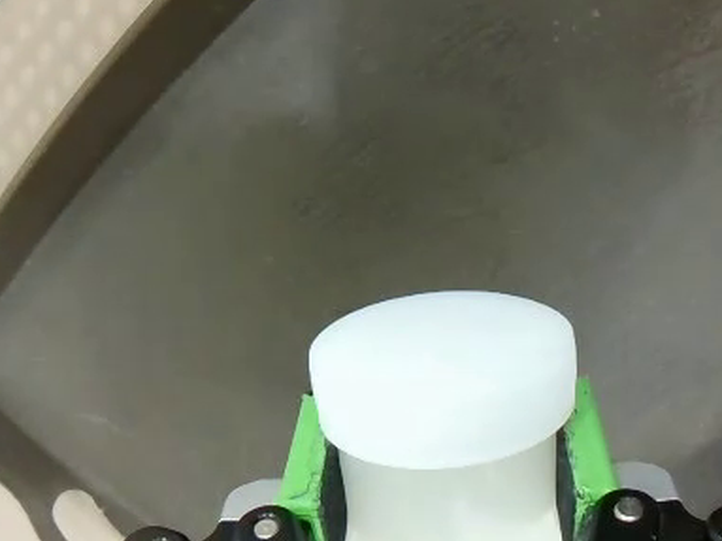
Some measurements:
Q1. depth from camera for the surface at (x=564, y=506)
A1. 11.9 cm

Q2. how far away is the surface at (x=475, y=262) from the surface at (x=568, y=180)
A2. 4.4 cm

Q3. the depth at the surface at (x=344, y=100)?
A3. 21.7 cm

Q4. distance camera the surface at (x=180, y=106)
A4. 22.4 cm

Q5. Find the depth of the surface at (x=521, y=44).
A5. 20.1 cm

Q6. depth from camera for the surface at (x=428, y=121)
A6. 21.7 cm

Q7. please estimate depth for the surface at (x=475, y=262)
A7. 23.8 cm

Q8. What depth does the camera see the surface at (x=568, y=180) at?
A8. 22.0 cm

